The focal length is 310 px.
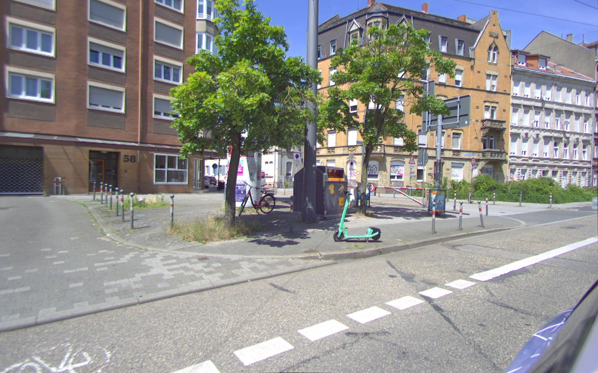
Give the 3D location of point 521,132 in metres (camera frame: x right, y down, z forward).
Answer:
(27.12, -5.85, 37.08)

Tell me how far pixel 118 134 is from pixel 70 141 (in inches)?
108

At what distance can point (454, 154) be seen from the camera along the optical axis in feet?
113

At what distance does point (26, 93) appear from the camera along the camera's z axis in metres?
18.4

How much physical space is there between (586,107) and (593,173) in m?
8.55

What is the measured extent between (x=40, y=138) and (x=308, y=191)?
1787 centimetres

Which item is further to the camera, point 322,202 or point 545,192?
point 545,192

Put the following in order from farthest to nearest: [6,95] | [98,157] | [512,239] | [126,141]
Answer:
[98,157]
[126,141]
[6,95]
[512,239]

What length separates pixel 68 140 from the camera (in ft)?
62.2

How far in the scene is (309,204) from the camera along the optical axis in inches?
385

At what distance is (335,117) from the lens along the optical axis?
1137 centimetres

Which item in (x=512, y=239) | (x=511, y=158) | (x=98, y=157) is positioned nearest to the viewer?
(x=512, y=239)

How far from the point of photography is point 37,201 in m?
15.5

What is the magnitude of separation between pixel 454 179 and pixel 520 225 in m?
25.4

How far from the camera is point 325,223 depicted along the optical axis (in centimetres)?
978

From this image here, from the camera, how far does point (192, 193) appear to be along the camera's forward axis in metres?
24.8

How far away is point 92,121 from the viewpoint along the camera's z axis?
20.0 meters

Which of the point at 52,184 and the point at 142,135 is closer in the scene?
the point at 52,184

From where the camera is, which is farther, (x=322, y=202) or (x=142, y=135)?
(x=142, y=135)

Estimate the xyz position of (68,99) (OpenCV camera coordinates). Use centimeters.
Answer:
(-1403, -497, 1912)

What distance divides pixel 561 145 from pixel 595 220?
3441 centimetres

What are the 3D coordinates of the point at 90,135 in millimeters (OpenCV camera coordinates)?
(-13187, -2949, 19898)

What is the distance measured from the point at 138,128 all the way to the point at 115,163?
2.91 metres
